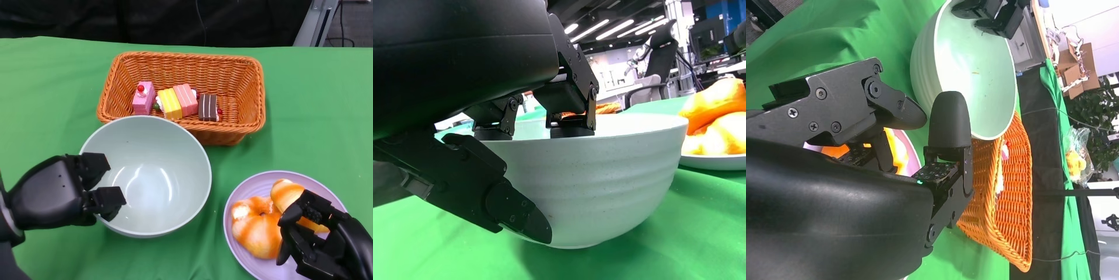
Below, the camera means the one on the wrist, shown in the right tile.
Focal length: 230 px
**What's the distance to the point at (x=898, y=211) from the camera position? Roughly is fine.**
About 9 cm.

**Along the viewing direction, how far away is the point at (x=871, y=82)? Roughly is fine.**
About 12 cm.

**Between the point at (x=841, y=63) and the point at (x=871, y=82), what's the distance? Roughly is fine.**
About 15 cm.

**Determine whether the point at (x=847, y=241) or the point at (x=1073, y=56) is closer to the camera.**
The point at (x=847, y=241).

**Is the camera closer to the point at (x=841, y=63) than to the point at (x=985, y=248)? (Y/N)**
Y.

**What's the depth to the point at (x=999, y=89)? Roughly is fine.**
About 39 cm.

